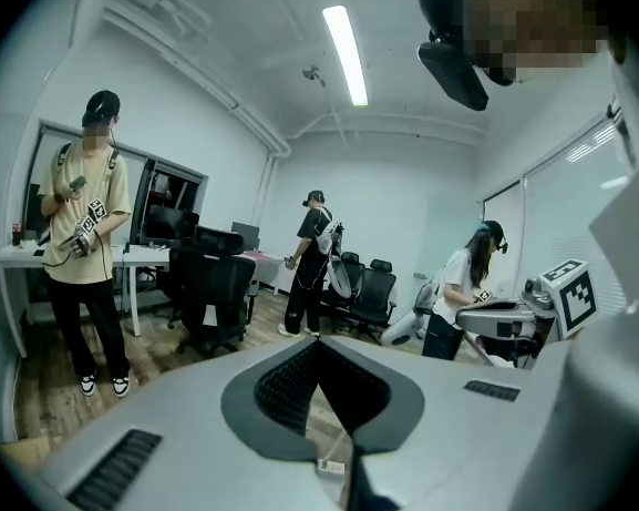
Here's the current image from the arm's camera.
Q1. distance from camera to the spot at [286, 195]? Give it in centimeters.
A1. Around 325.4 cm.

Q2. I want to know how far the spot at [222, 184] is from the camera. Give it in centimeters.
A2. Looks like 228.0 cm.

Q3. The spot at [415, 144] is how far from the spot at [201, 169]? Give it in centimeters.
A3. roughly 352.5 cm

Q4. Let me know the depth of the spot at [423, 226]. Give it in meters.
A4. The camera is 2.412 m from the spot at [423, 226].

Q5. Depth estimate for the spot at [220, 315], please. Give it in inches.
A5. Roughly 40.8 in from the viewpoint.

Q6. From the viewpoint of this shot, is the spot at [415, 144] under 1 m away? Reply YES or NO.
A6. NO

